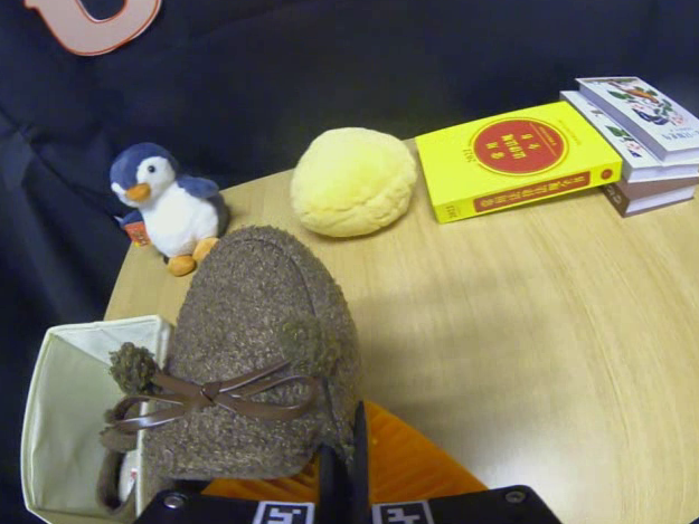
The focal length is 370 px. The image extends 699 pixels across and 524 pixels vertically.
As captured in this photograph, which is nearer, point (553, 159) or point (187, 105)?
point (553, 159)

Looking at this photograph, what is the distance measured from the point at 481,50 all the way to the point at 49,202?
991 mm

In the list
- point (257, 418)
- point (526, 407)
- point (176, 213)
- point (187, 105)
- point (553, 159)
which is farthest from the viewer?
point (187, 105)

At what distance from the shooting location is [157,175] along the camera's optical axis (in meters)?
0.44

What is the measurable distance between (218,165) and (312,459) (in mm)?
754

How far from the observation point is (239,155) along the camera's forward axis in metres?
0.71

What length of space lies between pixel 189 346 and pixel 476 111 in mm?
653

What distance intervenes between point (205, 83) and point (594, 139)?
0.65 m

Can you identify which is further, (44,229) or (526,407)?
(44,229)

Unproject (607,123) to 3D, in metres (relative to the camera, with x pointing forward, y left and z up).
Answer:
(0.408, -0.384, 0.234)

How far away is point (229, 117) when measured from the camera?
0.63 metres

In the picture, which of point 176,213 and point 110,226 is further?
point 110,226

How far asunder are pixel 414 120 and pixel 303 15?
29.9 cm

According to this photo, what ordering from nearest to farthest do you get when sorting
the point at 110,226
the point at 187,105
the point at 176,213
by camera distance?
the point at 176,213 → the point at 187,105 → the point at 110,226

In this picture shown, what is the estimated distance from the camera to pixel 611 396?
0.27m

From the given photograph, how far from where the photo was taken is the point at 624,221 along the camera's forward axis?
0.37m

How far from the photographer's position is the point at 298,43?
50.0 centimetres

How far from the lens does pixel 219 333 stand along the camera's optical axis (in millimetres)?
137

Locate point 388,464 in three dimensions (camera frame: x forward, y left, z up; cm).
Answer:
(9.6, -1.2, -7.1)

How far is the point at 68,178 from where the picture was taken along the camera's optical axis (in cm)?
68.3

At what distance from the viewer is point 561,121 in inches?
17.06

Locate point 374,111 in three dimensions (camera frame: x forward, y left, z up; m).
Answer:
(0.614, -0.045, 0.314)

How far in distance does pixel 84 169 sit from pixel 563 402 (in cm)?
103.2
